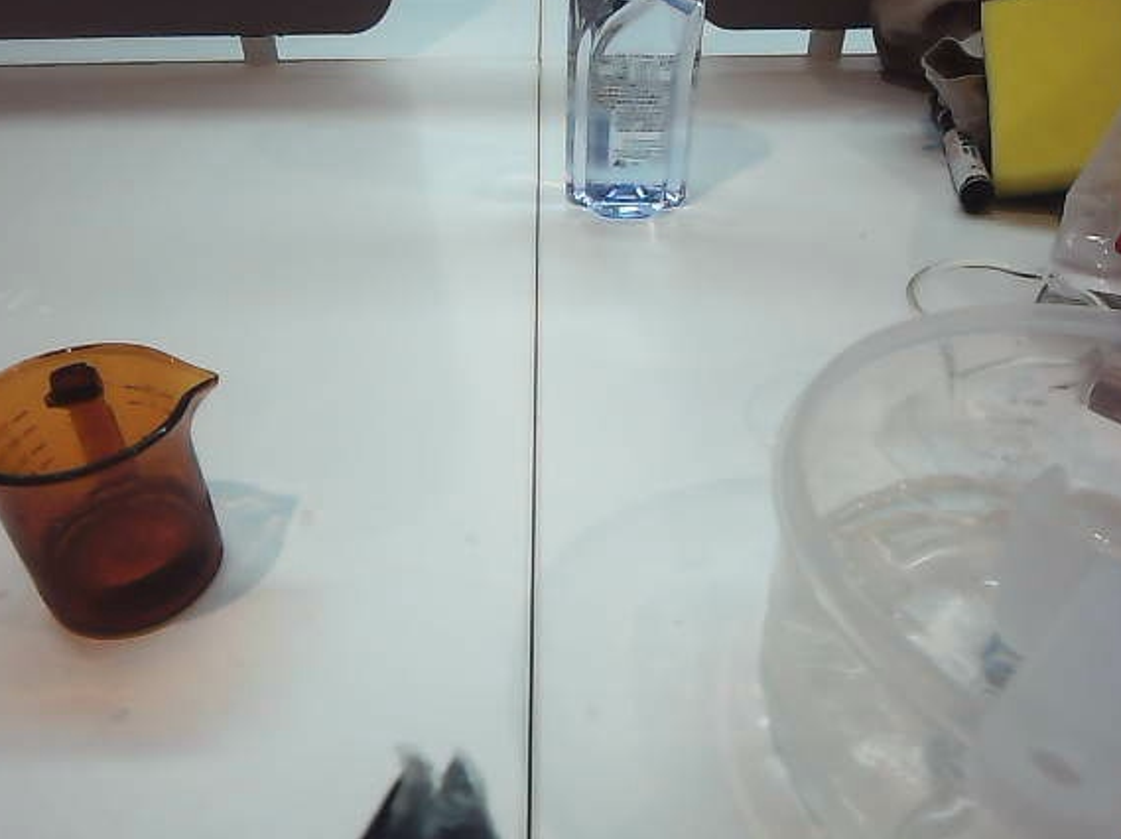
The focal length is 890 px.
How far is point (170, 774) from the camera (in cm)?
21.7
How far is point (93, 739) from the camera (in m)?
0.23
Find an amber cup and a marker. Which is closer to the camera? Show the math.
Amber cup: at (89, 493), depth: about 21.5 cm
Marker: at (964, 166), depth: about 45.6 cm
Comparison: 21.5 < 45.6
Closer: amber cup
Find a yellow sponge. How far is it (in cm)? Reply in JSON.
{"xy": [1062, 77], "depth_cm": 42.9}
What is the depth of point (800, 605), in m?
0.24
